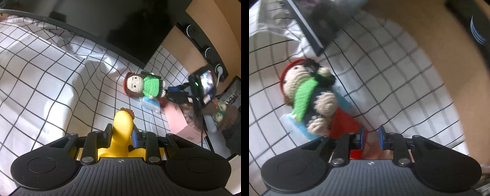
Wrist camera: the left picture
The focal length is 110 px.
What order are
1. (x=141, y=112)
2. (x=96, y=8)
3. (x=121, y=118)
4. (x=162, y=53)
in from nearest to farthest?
(x=121, y=118)
(x=96, y=8)
(x=141, y=112)
(x=162, y=53)

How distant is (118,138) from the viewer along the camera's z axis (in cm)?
12.5

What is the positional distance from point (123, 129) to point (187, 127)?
11.49 inches

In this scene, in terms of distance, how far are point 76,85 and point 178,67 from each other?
46.2 cm

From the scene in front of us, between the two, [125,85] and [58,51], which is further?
[125,85]

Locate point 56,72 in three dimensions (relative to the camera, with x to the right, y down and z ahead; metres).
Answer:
(-0.127, -0.051, 0.185)

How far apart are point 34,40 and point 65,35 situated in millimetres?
163

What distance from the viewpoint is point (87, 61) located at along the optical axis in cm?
26.3

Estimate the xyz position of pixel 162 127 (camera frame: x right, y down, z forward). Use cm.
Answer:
(13.5, 9.6, 34.9)

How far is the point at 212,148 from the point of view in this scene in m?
0.411

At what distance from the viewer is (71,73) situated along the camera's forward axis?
205 mm

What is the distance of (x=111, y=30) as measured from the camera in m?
0.269

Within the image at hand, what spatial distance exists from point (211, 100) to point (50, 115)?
0.376 meters

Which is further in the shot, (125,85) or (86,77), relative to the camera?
(125,85)

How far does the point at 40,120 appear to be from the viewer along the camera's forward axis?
14.5 centimetres

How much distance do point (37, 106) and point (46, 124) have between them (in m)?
0.036

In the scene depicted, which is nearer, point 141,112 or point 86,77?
point 86,77

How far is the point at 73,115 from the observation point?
18.4 centimetres

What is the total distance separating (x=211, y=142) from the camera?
0.436m

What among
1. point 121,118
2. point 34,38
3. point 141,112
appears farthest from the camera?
point 141,112

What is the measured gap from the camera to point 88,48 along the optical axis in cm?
34.9

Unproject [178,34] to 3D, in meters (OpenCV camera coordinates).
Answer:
(0.246, -0.280, 0.387)

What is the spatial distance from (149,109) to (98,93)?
0.191 meters
